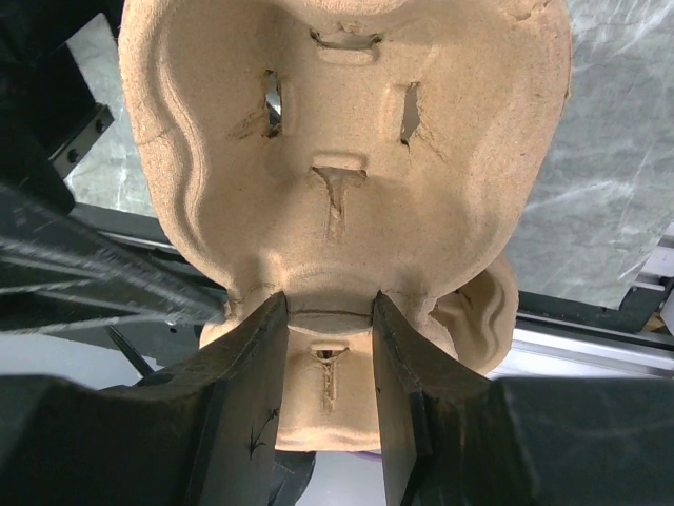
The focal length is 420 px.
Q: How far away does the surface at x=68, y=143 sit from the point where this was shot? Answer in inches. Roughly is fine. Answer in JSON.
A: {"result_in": 7}
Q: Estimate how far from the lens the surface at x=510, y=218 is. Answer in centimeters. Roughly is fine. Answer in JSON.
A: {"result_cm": 12}
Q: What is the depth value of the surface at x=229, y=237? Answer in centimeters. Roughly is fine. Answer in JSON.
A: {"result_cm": 13}
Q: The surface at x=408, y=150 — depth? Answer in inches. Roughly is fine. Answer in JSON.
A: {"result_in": 6}
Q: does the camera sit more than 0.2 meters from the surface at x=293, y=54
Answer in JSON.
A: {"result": false}
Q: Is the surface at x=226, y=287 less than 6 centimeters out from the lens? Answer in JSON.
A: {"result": false}
